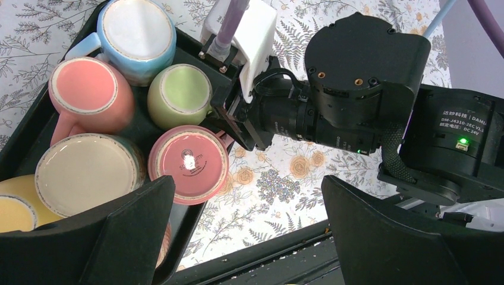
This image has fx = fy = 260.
Q1. Is the pink mug @ (x=188, y=157) leftwards compared to the claw? (yes/no)
A1. yes

Q2. What's the distance between the gripper's fingertips and the black tray @ (x=27, y=145), in cm?
A2. Distance is 31.2 cm.

Q3. how far ahead along the gripper direction is the pink mug @ (x=188, y=157)
(in cm)
A3. 8.3 cm more.

